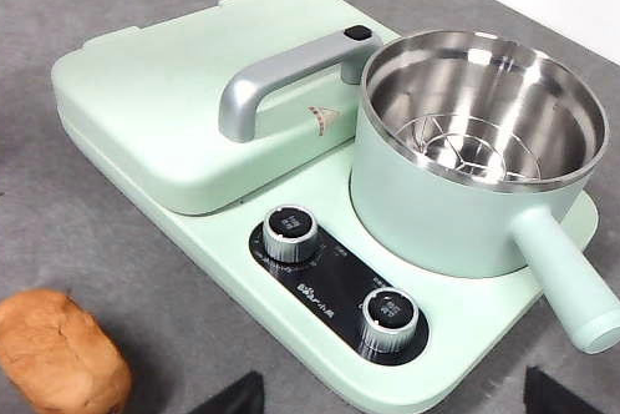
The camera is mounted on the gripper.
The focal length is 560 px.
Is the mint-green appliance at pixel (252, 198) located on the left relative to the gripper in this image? Yes.
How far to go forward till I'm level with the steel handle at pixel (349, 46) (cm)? 31.2 centimeters.
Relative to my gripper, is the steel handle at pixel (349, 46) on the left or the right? Left.
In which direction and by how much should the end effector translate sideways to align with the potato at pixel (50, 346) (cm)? Left 18.5 centimeters.
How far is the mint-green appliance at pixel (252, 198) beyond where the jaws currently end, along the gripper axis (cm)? 26.4 centimeters.
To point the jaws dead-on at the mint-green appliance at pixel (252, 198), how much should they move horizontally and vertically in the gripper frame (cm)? Left 9.6 centimeters, then down 3.1 centimeters.
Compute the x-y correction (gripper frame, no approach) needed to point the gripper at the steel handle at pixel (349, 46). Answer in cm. Left 3.1 centimeters, then up 6.5 centimeters.
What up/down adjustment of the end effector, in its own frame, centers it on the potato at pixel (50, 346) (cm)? Down 8.4 centimeters.
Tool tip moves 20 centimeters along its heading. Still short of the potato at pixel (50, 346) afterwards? No.
